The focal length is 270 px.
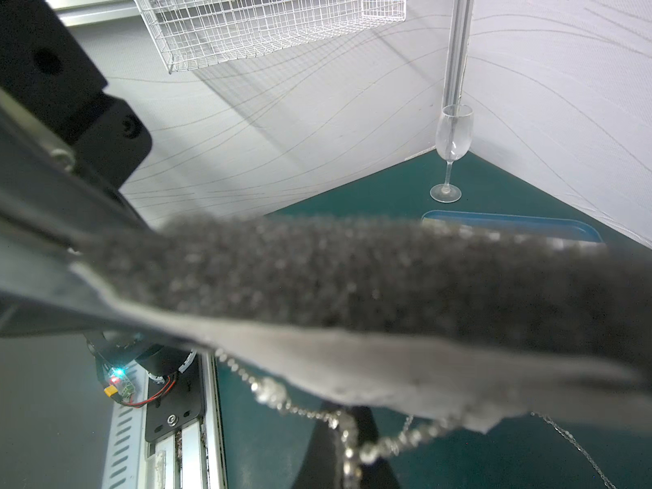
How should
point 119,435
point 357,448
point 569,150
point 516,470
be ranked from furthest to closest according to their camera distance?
point 569,150 → point 119,435 → point 516,470 → point 357,448

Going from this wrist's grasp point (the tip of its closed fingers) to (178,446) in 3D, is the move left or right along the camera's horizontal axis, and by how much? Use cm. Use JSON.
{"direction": "left", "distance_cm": 18.8}

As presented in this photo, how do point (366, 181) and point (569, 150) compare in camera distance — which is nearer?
point (569, 150)

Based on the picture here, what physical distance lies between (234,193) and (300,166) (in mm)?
168

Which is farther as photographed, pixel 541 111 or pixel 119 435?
pixel 541 111

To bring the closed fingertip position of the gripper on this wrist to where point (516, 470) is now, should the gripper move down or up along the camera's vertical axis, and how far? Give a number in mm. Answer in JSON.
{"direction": "down", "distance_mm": 177}

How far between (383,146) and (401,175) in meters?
0.089

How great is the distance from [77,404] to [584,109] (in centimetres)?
95.4

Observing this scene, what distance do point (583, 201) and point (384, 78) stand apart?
49.6 centimetres

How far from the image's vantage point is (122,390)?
15.82 inches

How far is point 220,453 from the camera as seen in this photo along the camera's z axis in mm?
345

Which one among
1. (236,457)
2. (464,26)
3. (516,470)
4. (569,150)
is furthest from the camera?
(464,26)

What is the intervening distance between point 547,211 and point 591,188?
8.3cm

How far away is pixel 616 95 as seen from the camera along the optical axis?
0.441 meters

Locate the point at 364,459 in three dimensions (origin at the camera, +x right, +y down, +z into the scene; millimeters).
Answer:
(9, 45, 62)

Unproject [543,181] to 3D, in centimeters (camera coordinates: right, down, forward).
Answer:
(49.7, -13.4, 60.0)

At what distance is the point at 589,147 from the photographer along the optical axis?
0.502 meters

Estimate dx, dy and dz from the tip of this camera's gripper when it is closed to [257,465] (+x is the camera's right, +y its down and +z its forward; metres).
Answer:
(-0.084, 0.191, 0.232)

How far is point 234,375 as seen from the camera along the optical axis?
40.8cm

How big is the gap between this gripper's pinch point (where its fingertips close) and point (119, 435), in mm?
430

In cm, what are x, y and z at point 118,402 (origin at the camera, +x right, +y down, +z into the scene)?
(-28.3, 20.1, 39.4)

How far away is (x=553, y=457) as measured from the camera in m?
0.291

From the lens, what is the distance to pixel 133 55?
455 mm

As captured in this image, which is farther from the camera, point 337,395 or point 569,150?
point 569,150

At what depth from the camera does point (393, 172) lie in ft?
2.434

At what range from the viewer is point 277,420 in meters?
0.359

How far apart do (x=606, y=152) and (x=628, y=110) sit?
7.1cm
